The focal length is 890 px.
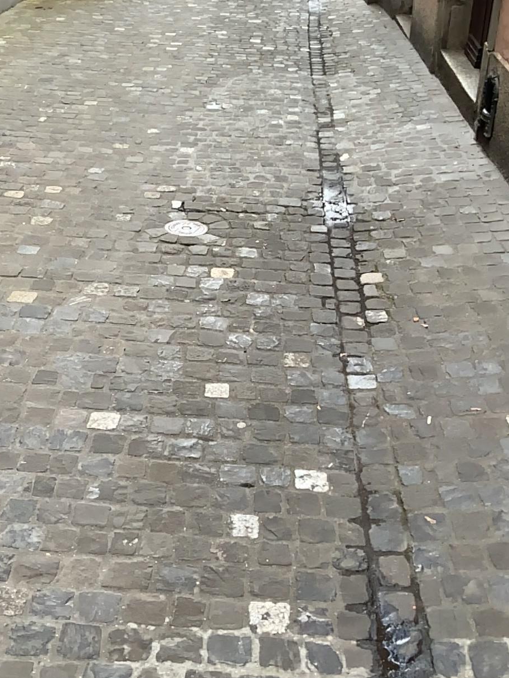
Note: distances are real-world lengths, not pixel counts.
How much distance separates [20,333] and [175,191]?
1.46 m

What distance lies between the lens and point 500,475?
243 cm

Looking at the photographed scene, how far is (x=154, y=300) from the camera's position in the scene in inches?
129

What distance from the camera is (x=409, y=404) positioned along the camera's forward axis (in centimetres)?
273

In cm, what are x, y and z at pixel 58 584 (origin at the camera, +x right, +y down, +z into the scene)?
(-45, 57, 205)

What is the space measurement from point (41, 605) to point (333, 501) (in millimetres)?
800

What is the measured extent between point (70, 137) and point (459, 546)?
3.43m

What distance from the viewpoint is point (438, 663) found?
1914mm

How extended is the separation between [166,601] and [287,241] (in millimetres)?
2055

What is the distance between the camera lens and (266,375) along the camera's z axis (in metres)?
2.87

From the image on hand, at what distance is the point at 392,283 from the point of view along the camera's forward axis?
11.3 ft

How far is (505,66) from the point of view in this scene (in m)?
4.32

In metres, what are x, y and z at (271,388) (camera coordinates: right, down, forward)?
(0.05, 0.15, 2.81)

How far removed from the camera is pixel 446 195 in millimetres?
4212

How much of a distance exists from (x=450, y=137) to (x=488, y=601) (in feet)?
11.2

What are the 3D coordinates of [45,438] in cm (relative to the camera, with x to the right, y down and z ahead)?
(-60, 28, 252)

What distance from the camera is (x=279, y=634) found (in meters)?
1.97

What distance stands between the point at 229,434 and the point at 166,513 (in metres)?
0.38
